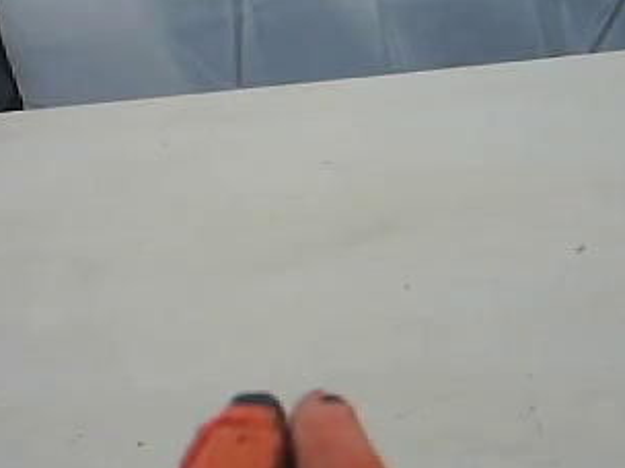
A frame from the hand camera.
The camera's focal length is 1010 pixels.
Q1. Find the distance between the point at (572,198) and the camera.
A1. The distance between the lens and the point at (572,198) is 52.0 centimeters.

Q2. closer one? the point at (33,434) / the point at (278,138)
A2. Out of the point at (33,434) and the point at (278,138), closest to the camera is the point at (33,434).

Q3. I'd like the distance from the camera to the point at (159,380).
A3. The point at (159,380) appears at a camera distance of 43.6 centimeters.

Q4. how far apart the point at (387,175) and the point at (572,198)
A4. Measured in 3D, the distance from the point at (387,175) to the point at (572,198) is 10.2 centimeters.

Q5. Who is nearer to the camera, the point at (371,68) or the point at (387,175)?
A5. Of the point at (371,68) and the point at (387,175), the lower depth value goes to the point at (387,175).

